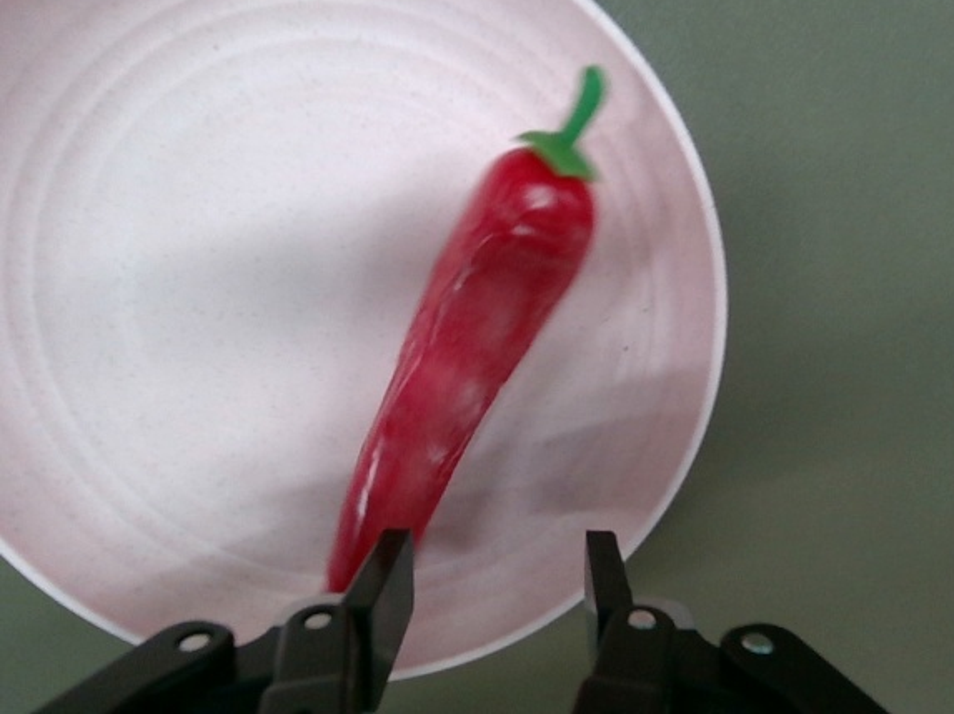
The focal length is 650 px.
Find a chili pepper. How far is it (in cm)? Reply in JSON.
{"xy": [516, 248], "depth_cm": 15.6}
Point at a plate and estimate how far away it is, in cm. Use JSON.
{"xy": [257, 107], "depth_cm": 15.9}
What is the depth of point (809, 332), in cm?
19.2
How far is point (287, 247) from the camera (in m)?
0.167
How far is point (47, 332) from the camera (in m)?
0.162
